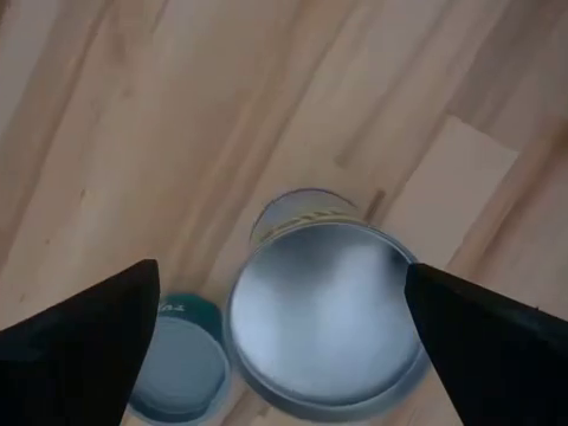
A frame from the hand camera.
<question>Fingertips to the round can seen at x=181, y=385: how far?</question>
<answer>The round can seen at x=181, y=385 is 12.5 cm away.</answer>
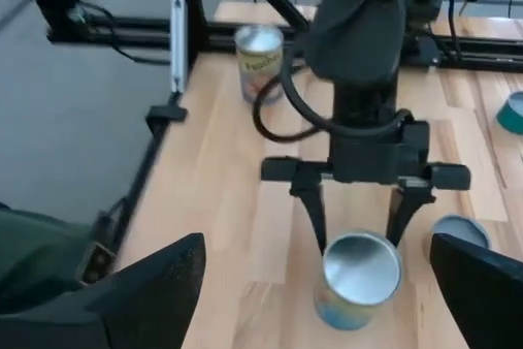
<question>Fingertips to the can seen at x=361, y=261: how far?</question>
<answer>The can seen at x=361, y=261 is 18.7 cm away.</answer>
